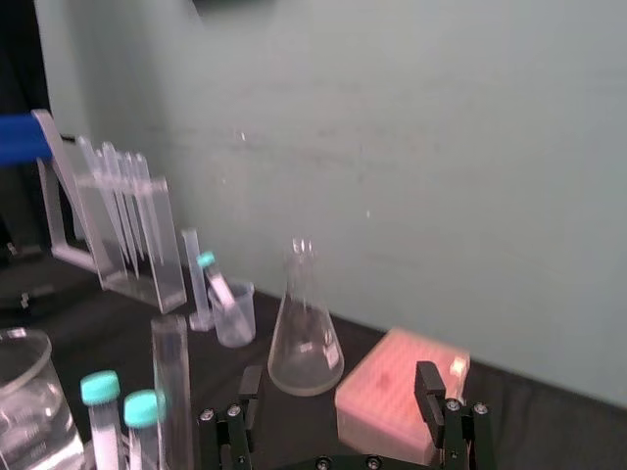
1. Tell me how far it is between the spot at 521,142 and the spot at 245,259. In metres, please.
0.721 m
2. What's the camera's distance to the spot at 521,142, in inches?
23.0 in
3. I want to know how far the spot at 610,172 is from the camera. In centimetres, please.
53.5 cm
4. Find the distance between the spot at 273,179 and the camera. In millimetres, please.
899 mm
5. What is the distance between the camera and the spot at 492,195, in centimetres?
63.5 cm
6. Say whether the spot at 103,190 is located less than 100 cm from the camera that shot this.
yes
